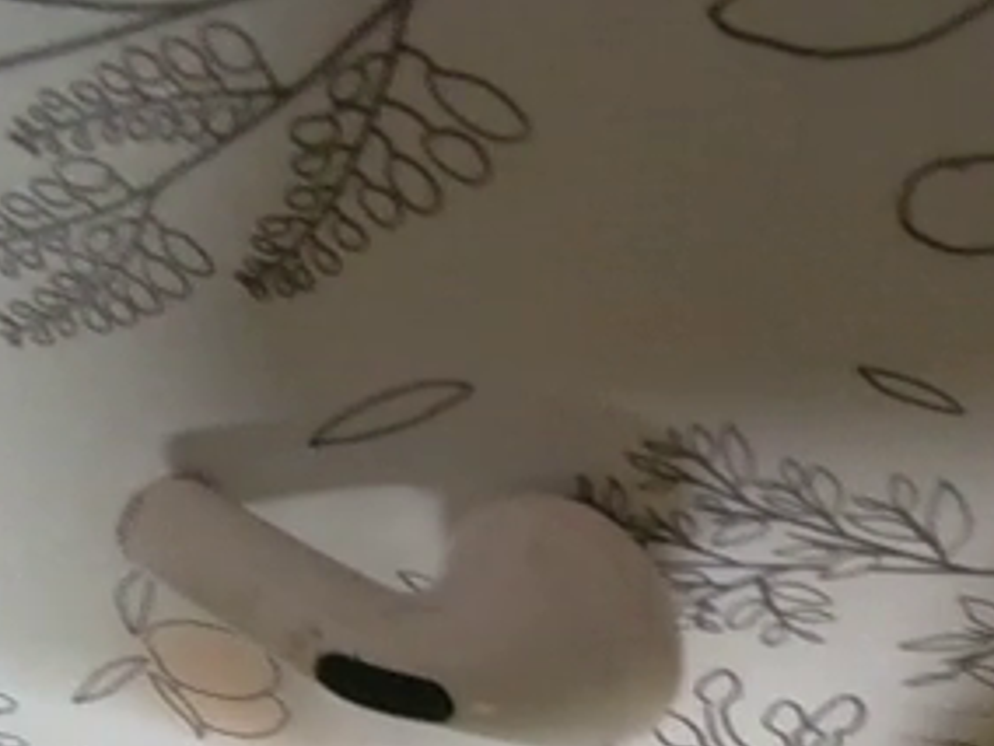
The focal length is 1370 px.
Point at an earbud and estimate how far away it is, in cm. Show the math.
Position in the image: (596, 663)
Edge pixels: (197, 602), (672, 629)
Apparent span = sqrt((672 - 197)^2 + (629 - 602)^2) = 476 px
True span: about 2.8 cm
Depth = focal length * true span / apparent span = 1370 * 2.8 / 476 = 8.1 cm
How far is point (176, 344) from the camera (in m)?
0.075
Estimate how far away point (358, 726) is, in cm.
9.8
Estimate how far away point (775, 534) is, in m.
0.078
